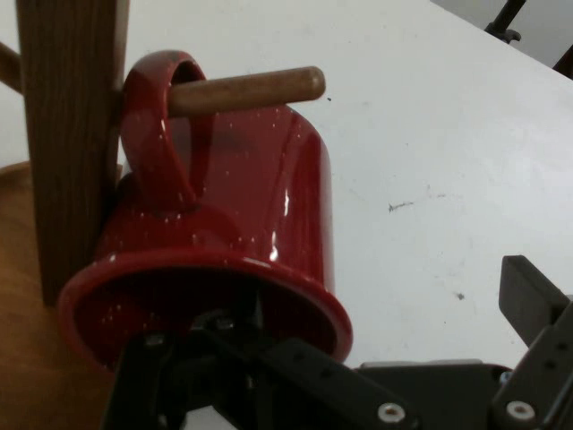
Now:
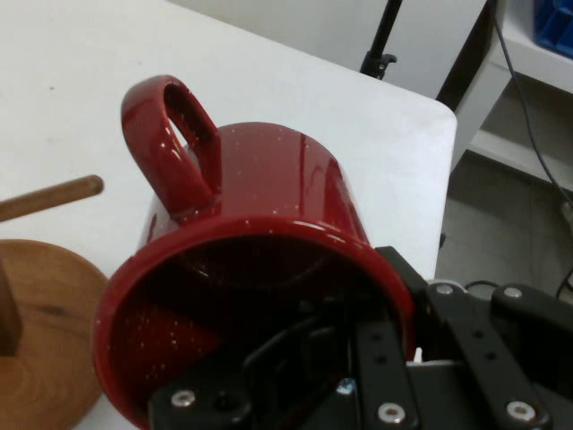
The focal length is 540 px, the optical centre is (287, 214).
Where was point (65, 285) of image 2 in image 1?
hidden
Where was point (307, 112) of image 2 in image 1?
[442, 73]
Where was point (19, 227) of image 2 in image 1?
hidden
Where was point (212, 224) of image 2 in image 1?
moved
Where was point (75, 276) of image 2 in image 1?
hidden
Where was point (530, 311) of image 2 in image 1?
moved
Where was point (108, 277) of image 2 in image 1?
hidden
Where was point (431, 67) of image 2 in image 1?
[534, 58]
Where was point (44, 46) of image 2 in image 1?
out of view
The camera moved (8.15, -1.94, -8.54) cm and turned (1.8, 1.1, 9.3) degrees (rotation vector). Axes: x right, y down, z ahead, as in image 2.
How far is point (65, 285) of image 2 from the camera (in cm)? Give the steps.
Match in image 1: hidden, so can't triangulate
Depth: about 36.9 cm
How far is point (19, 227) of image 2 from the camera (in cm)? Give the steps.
Match in image 1: hidden, so can't triangulate
Depth: about 40.4 cm
